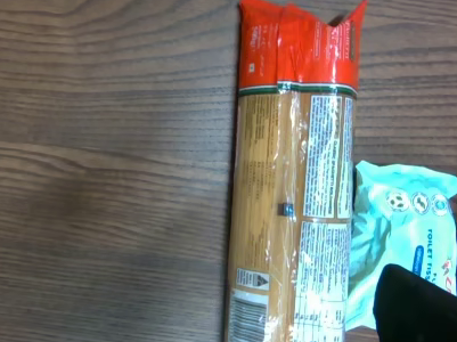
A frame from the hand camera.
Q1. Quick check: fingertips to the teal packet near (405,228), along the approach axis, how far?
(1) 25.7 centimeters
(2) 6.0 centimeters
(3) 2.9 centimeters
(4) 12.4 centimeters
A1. (4)

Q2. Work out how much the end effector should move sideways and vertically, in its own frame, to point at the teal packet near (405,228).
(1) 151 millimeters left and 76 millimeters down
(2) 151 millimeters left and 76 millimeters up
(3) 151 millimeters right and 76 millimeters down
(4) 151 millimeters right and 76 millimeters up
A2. (3)

